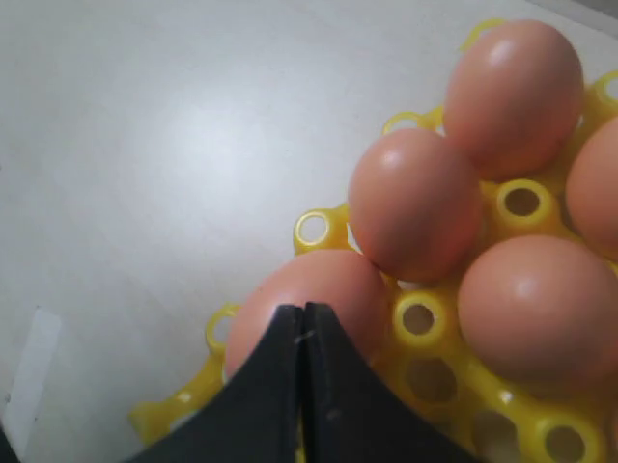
Q1. Tell me whether the point at x=590, y=147 is closer to the camera than the point at x=144, y=101. Answer yes or no.
A1. yes

Q2. Tell me whether the point at x=368, y=56 is closer to the camera than the point at x=477, y=181. Answer yes or no.
A2. no

Q3. Tell me whether the point at x=361, y=52 is closer to the camera than the point at x=282, y=280. Answer yes or no.
A3. no

Q4. At what distance from the camera does the point at x=525, y=108 appear?
A4. 5.5 inches

Q5. What distance is there between the point at x=144, y=101 and the point at x=590, y=147?
A5. 9.3 inches

Q6. what is distance between the point at x=368, y=56 and the point at x=282, y=280
A6. 5.7 inches

